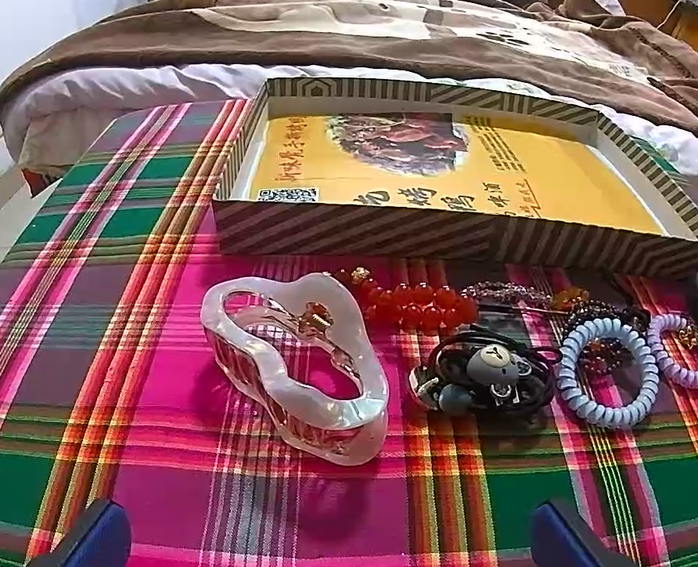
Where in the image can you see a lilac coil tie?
[687,351]

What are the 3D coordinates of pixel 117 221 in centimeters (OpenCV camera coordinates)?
(-15.1, -4.6, 29.2)

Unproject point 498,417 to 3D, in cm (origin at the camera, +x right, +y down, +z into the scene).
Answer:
(6.3, 5.4, 18.8)

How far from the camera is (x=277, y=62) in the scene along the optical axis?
0.741 metres

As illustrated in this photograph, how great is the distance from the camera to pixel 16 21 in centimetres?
121.6

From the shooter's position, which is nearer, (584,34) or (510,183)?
(510,183)

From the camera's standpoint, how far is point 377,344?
0.711 feet

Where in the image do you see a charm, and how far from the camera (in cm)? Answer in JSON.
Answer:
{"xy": [486, 374], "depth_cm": 17.7}

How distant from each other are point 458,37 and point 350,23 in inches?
9.90

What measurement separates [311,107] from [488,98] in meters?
0.167

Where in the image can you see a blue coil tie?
(609, 370)

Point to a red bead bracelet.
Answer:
[420, 302]

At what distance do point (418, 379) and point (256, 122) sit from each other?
261 millimetres

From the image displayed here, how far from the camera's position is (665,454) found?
0.572 feet

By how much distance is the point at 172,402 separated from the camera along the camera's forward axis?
187 millimetres

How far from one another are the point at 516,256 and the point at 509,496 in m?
0.144

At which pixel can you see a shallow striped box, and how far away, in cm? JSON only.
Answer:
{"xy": [416, 232], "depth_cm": 25.3}

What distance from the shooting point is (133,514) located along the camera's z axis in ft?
0.481

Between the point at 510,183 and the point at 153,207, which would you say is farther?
the point at 510,183

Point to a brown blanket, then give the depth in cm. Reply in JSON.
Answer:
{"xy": [378, 33], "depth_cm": 94.1}

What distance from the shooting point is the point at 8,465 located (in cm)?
15.5

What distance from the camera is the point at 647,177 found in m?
0.348
